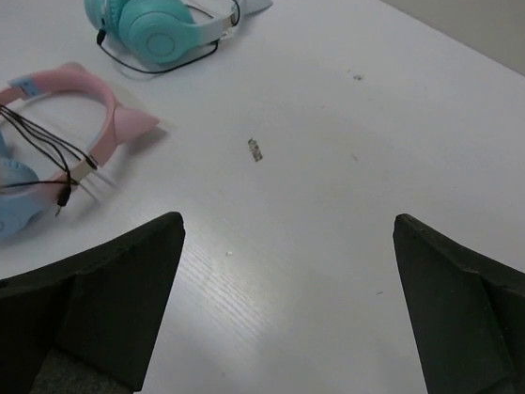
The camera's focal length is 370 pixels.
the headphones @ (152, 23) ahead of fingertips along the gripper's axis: 32 centimetres
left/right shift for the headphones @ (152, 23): 17 centimetres to the left
